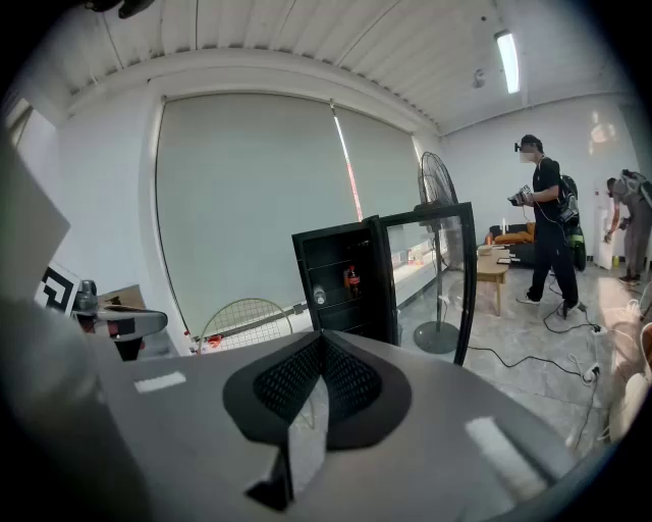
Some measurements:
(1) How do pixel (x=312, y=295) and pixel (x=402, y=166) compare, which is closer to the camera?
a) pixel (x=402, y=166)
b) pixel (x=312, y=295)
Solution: b
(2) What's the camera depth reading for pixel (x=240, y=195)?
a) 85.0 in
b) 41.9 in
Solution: b
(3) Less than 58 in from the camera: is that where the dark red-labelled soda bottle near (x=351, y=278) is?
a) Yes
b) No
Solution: a
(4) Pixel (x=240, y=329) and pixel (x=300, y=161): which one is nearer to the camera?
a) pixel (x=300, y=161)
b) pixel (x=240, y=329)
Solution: b
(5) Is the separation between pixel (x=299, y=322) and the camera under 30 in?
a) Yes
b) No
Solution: b
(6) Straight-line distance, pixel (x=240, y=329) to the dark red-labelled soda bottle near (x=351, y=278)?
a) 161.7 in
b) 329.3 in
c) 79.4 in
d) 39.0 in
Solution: d
